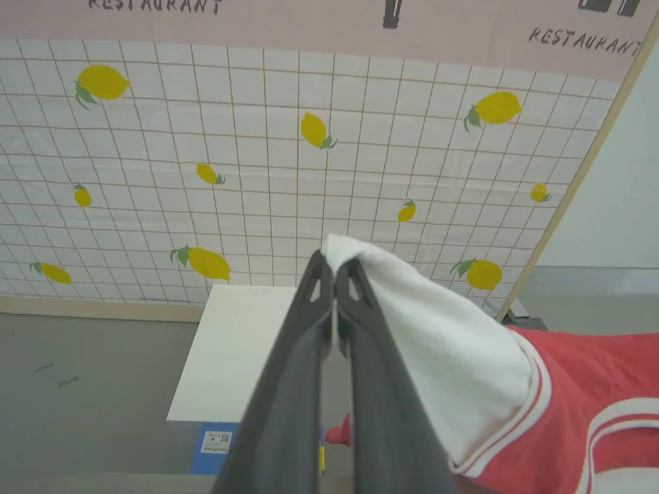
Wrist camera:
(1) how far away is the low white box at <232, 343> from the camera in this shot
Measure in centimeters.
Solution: About 63.1cm from the camera.
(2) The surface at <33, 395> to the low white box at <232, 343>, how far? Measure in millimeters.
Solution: roughly 448mm
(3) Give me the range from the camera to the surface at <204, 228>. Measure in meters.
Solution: Roughly 0.635m.
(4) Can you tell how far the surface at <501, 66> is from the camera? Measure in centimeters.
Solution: It's roughly 47.2cm from the lens.
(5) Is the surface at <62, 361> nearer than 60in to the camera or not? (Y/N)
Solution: Y
